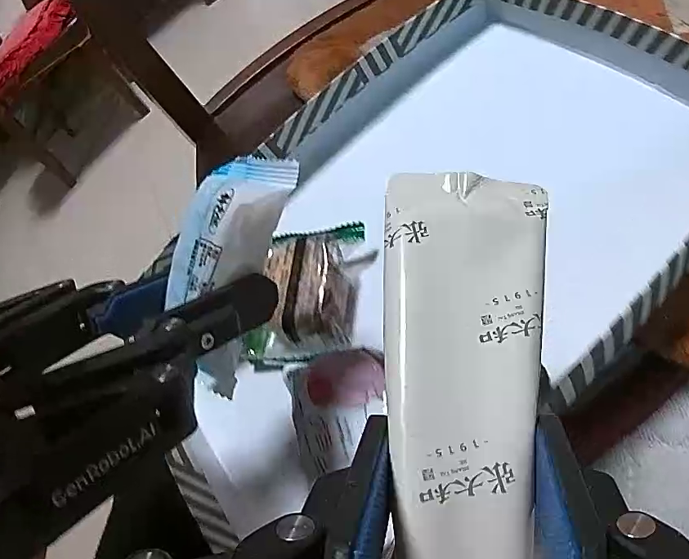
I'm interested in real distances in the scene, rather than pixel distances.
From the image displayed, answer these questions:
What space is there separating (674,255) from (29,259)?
1.677 meters

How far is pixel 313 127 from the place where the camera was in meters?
0.304

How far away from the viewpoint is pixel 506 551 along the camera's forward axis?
103 mm

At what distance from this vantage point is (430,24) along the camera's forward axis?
0.297m

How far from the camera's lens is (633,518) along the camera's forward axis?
0.068 metres

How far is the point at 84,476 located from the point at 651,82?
0.294 meters

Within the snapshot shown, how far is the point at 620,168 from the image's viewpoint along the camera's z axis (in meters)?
0.213

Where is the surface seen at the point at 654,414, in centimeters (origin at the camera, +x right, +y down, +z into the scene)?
(13.4, 6.0, 18.7)

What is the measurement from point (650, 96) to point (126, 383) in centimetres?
26.7

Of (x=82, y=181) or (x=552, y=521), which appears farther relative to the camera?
(x=82, y=181)

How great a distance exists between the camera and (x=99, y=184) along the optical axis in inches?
53.28

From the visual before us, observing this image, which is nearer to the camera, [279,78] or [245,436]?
[245,436]

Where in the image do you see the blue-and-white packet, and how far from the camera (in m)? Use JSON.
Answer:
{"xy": [230, 231], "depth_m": 0.175}

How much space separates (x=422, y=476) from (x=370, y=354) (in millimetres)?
113

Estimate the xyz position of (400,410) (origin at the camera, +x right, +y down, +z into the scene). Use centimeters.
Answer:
(1.3, 3.2, 12.0)

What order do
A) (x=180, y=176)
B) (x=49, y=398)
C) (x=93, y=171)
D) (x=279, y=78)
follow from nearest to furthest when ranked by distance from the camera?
(x=49, y=398) < (x=279, y=78) < (x=180, y=176) < (x=93, y=171)

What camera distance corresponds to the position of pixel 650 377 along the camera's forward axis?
195 millimetres

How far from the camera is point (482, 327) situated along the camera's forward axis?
122mm
